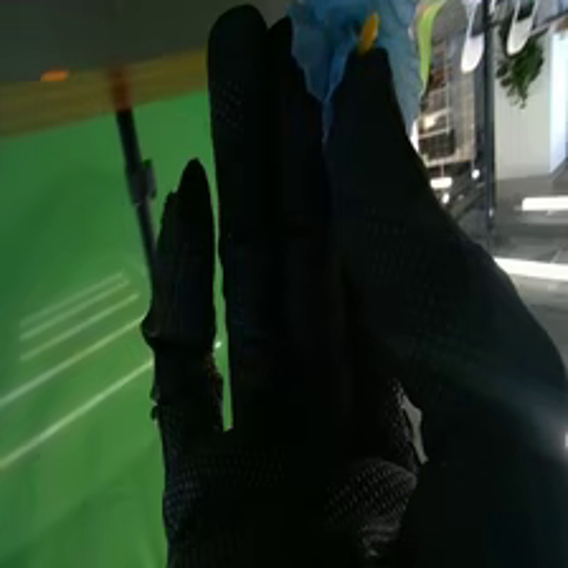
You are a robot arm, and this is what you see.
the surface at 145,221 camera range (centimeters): 41.4
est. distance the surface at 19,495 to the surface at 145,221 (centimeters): 101.6
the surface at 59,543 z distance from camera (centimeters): 105.2
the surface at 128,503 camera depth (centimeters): 120.4
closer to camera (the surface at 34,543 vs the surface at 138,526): surface at 34,543
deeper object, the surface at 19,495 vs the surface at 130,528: surface at 130,528
